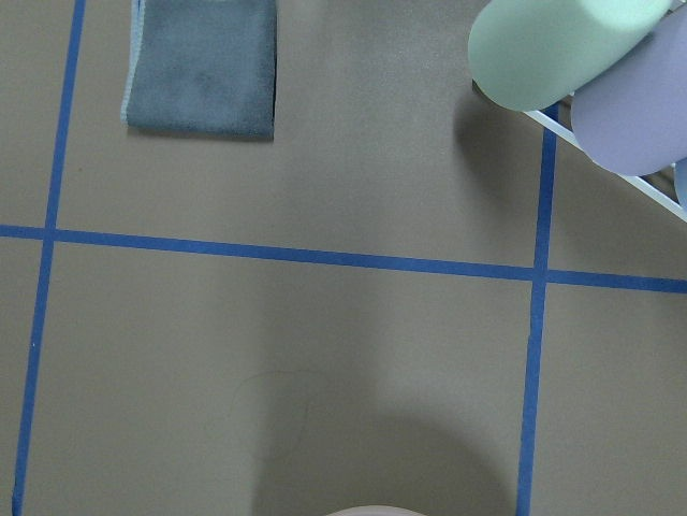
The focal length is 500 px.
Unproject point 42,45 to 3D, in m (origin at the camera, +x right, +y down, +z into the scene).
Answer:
(-0.261, -0.182, 0.426)

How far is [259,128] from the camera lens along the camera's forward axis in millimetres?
395

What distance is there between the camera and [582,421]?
0.36 m

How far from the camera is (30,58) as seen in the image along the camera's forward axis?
1.400 feet

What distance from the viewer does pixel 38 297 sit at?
0.41m

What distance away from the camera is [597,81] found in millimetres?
283

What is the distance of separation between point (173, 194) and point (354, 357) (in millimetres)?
198

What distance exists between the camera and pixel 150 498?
39.4 centimetres

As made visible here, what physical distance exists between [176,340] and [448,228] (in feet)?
0.76

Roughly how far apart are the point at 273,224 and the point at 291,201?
23 mm

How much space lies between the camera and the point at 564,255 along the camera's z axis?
0.37 metres

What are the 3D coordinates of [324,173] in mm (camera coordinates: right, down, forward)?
(-16, -66, 394)

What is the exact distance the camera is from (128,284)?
406 mm

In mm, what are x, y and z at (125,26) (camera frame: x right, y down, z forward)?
(-186, -194, 419)

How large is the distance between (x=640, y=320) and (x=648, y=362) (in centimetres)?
3.1

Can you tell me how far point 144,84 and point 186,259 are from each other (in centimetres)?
14.6

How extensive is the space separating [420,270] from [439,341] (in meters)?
0.06

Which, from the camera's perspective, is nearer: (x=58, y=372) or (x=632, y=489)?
(x=632, y=489)

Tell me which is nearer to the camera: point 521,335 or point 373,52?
point 521,335

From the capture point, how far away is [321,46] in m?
0.40

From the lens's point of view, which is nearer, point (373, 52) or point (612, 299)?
point (612, 299)
